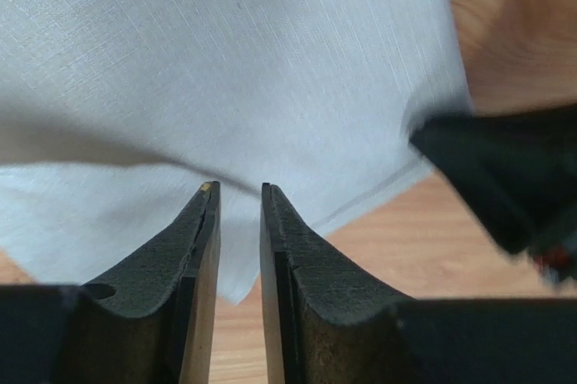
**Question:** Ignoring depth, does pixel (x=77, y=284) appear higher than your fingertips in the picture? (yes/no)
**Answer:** No.

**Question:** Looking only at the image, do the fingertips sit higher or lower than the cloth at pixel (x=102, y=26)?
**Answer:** Lower.

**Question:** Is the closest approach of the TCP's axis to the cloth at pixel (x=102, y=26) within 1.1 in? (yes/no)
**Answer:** no

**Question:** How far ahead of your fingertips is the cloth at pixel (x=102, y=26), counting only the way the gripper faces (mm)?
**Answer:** 92 mm forward.

